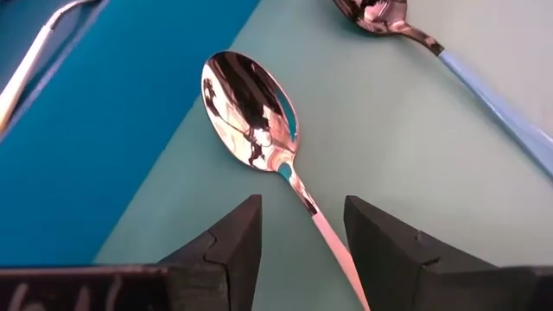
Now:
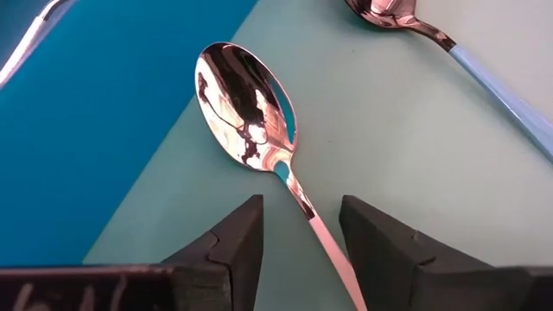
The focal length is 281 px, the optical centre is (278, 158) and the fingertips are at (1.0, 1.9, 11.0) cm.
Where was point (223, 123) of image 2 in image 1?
[230, 129]
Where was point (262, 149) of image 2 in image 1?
[266, 150]
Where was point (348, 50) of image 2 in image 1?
[343, 54]
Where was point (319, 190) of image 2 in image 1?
[321, 188]
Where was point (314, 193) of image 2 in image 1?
[317, 191]
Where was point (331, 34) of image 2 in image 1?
[326, 39]
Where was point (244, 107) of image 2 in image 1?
[249, 112]
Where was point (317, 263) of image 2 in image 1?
[319, 255]
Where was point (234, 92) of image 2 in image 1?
[239, 98]
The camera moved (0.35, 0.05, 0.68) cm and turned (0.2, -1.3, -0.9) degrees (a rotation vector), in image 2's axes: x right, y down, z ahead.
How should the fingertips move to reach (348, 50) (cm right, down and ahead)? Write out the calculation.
Match in image 1: (343, 54)
Lens distortion: small
Without the rotation = (343, 54) rotated by (-0.2, 1.3, 0.9) degrees = (351, 56)
Shift in y = 56 - 50 = 6 px, too small to triangulate
Depth by eye ~ 12.4 cm
Right of the camera = (x - centre x) * depth / focal length = (348 - 278) * 12.4 / 281 = 3.1 cm
Down from the camera = (y - centre y) * depth / focal length = (50 - 158) * 12.4 / 281 = -4.8 cm
Offset = (right, down, depth) - fingertips = (3.1, -4.8, 12.4) - (1.0, 1.9, 11.0) = (2.1, -6.7, 1.4) cm
Between the fingers? no
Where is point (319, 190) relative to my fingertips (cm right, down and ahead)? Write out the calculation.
Match in image 1: (321, 188)
Lens distortion: small
Without the rotation = (321, 188) rotated by (-0.2, 1.3, 0.9) degrees = (327, 190)
Shift in x = 327 - 319 = 8 px, too small to triangulate
Depth by eye ~ 11.0 cm
Right of the camera = (x - centre x) * depth / focal length = (319 - 278) * 11.0 / 281 = 1.6 cm
Down from the camera = (y - centre y) * depth / focal length = (190 - 158) * 11.0 / 281 = 1.3 cm
Offset = (right, down, depth) - fingertips = (1.6, 1.3, 11.0) - (1.0, 1.9, 11.0) = (0.6, -0.6, 0.0) cm
Between the fingers? yes
